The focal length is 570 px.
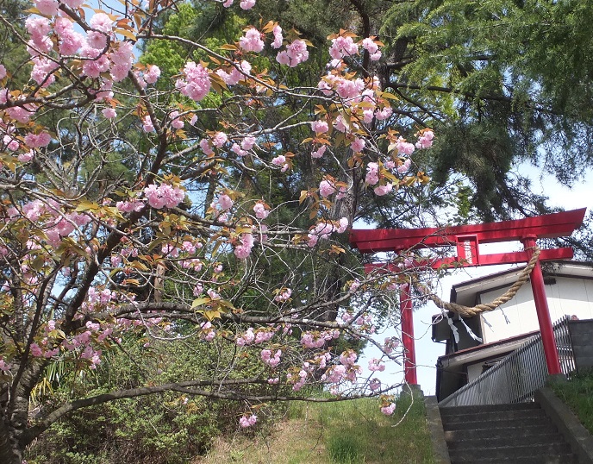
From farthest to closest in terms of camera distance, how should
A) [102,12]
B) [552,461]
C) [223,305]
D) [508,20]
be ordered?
[552,461] > [508,20] > [223,305] > [102,12]

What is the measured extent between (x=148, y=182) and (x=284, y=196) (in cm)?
883

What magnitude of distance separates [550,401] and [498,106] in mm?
4865

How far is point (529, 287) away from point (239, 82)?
1430 centimetres

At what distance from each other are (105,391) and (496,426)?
5.28 metres

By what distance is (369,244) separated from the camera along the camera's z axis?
898cm

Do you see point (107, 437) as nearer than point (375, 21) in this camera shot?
Yes

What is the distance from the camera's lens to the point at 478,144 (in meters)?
9.30

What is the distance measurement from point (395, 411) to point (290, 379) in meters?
3.06

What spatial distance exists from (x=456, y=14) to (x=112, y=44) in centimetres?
486

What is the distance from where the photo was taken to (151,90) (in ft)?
14.7

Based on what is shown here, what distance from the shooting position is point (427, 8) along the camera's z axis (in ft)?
25.1

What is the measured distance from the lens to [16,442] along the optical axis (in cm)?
377

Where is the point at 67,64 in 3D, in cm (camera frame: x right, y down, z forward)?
(-118, -87, 295)

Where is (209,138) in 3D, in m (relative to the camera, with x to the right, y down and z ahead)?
(-0.58, -0.61, 3.75)

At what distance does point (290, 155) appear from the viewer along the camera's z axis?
427cm

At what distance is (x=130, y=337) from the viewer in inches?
299

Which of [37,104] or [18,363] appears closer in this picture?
[37,104]

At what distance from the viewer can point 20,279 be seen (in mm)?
3852

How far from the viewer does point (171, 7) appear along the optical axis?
309 centimetres

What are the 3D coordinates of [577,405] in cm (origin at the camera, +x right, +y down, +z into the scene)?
(371, 229, 751)

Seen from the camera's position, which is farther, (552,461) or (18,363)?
(552,461)

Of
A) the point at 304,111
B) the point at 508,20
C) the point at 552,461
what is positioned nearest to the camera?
the point at 508,20
